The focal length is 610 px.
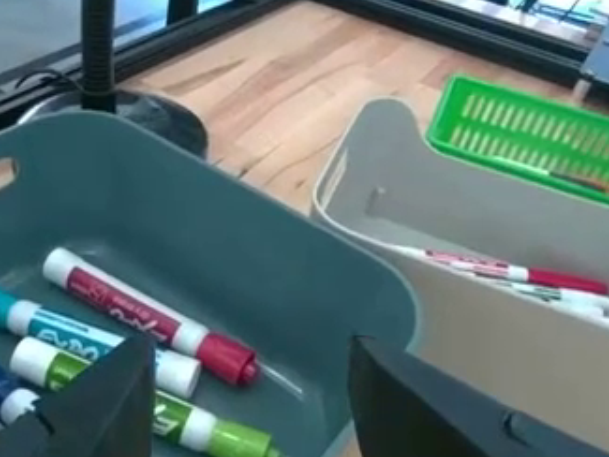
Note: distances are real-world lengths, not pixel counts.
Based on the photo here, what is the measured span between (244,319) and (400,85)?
350mm

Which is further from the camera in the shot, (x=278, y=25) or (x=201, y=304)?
(x=278, y=25)

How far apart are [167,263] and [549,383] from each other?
19.0cm

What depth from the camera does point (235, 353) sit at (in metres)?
0.28

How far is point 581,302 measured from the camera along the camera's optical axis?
36.9 cm

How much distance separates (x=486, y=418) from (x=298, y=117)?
0.44 metres

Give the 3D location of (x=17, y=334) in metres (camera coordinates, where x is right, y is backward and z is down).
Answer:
(-0.137, -0.270, 0.050)

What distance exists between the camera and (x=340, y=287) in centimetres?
27.3

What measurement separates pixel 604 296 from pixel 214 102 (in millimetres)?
306

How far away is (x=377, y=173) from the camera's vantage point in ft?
1.33

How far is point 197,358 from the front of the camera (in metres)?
0.28

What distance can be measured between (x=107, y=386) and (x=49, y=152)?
24.9 centimetres

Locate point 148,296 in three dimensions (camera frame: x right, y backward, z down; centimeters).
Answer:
(-8.3, -31.4, 3.6)

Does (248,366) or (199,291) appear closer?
(248,366)

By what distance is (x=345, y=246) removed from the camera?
265 mm

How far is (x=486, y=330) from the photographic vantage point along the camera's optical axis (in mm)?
272

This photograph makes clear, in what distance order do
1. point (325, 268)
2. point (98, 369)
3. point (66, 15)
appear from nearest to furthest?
1. point (98, 369)
2. point (325, 268)
3. point (66, 15)

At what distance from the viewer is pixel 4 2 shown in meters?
2.62

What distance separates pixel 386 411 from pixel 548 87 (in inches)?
24.27

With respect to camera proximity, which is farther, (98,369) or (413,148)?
(413,148)

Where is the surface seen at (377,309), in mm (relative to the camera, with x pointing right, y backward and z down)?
(30, -266, 35)

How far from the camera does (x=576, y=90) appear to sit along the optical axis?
62.5 centimetres

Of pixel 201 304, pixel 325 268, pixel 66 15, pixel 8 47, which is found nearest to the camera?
pixel 325 268
